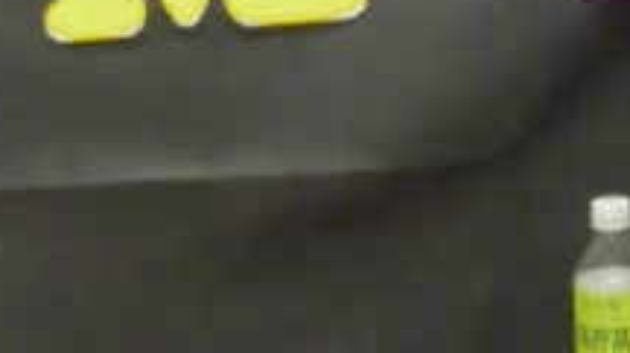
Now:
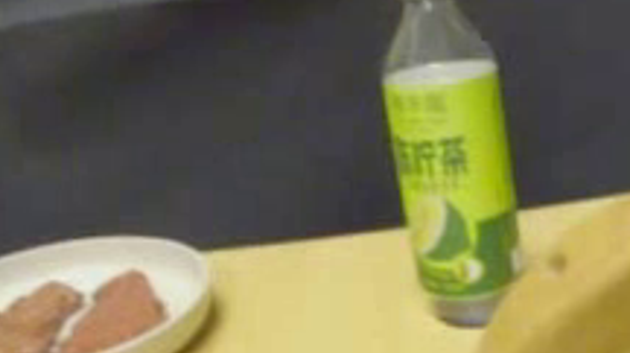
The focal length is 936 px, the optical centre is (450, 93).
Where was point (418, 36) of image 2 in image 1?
[601, 252]
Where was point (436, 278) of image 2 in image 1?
out of view
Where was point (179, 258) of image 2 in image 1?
out of view
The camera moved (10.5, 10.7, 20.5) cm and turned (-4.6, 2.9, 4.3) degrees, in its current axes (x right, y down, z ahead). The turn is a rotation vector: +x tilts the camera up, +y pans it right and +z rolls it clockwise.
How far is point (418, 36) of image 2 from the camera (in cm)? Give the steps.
In image 1: (601, 252)
Lens distortion: too large to triangulate
Depth by eye ≈ 48.7 cm
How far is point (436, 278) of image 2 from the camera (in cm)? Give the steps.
In image 1: out of view, so can't triangulate
Depth by eye ≈ 50.4 cm
